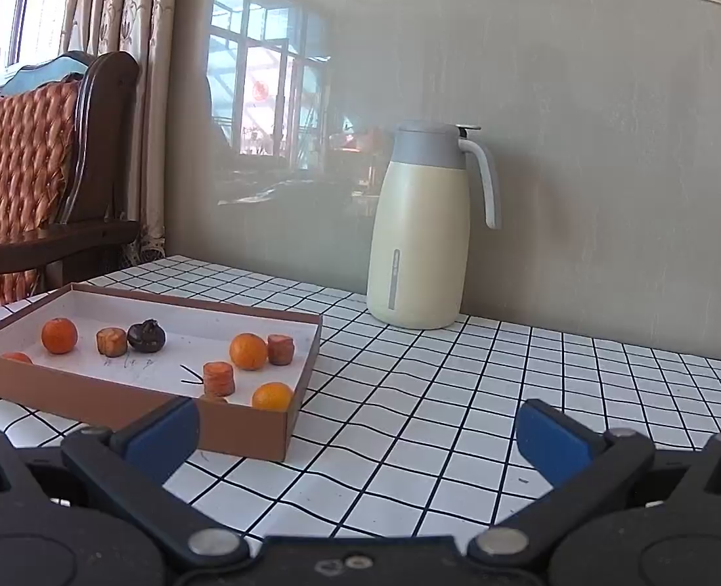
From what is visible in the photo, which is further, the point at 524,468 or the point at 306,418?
the point at 306,418

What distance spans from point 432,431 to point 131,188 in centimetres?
77.7

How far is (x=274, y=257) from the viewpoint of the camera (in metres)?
0.867

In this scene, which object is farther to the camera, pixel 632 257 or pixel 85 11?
pixel 85 11

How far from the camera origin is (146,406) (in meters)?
0.343

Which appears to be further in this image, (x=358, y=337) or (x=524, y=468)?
(x=358, y=337)

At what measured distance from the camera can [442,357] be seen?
0.567 m

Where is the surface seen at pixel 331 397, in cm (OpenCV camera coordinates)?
(-2.8, 10.0, 46.0)

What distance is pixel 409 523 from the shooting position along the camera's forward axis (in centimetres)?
29.9

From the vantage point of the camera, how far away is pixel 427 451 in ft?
1.255

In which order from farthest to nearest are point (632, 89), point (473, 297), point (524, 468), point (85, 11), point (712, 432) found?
point (85, 11), point (473, 297), point (632, 89), point (712, 432), point (524, 468)

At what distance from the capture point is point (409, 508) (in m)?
0.313

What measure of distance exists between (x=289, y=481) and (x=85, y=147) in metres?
0.742

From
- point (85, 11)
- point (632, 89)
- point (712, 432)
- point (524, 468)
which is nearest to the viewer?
point (524, 468)

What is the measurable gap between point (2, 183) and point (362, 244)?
2.583ft

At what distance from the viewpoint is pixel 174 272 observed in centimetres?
80.0

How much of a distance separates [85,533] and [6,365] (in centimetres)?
40.3

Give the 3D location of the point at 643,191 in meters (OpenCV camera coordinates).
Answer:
(0.409, -0.146, 0.615)

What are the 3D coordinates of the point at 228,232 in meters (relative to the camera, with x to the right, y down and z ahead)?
(-0.248, -0.113, 0.896)

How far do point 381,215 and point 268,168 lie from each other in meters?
0.295

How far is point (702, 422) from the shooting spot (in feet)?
1.393

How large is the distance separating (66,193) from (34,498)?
896mm

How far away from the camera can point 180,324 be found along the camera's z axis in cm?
54.5
